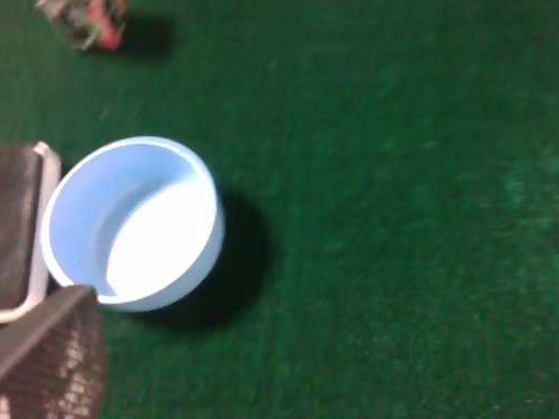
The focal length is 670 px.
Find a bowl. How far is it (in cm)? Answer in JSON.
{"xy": [133, 221], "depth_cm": 50.1}
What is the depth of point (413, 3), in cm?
57.0
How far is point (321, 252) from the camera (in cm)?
48.3
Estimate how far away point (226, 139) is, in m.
0.526
